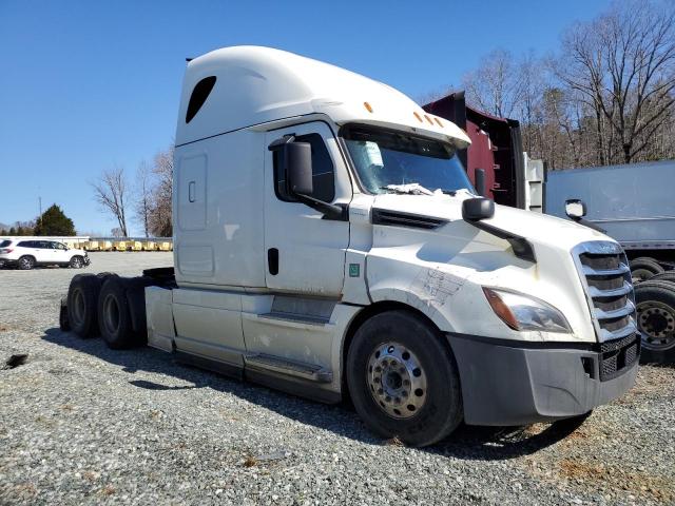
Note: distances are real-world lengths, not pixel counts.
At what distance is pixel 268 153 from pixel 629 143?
34.7 meters

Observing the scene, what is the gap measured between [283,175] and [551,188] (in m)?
10.6

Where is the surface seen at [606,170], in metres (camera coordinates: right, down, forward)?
(6.44, -1.98, 12.76)

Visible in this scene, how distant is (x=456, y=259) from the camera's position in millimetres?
3730

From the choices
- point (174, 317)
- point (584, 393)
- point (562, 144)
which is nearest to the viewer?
point (584, 393)

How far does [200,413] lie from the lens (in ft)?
14.2

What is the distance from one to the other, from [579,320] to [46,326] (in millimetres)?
9334

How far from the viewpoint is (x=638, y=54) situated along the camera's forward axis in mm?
32250

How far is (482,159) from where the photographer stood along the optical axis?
320 inches

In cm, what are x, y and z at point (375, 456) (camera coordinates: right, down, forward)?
(25, 133, 348)

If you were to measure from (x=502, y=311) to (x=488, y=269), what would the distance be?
14.0 inches

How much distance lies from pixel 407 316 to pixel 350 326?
601mm

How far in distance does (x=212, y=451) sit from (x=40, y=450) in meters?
1.11

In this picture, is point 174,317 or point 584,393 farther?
point 174,317

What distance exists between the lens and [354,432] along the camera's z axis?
4.09 meters

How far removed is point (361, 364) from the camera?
4.05m

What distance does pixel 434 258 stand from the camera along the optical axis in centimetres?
380

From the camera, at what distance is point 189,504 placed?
2.82 m

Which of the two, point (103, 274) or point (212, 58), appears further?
point (103, 274)

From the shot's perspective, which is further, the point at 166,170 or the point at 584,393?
the point at 166,170

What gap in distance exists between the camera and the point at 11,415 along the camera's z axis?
13.7 ft

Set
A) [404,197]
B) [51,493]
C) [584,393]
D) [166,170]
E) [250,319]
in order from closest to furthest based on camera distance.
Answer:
[51,493], [584,393], [404,197], [250,319], [166,170]

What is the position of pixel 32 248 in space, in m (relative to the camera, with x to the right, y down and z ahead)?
(-16.80, -0.26, 29.36)
